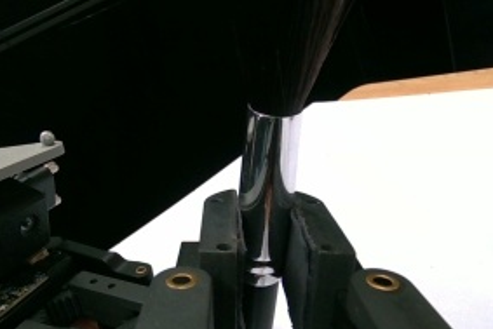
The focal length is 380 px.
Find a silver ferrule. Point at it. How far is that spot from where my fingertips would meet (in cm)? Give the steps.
Where the fingertips would meet: pixel (257, 230), depth ≈ 11.2 cm
Silver ferrule: pixel (272, 131), depth ≈ 7.9 cm
Forward = object depth - fingertip depth = 7.9 - 11.2 = -3.3 cm
Right of the fingertips ≈ 0.1 cm
Down from the fingertips ≈ -2.3 cm
Total distance = √(forward² + right² + down²) = √((-3.3)² + 0.1² + (-2.3)²) = 4.0 cm
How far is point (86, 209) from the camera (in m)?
0.843
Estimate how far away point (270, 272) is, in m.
0.093
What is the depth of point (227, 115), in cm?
103.7
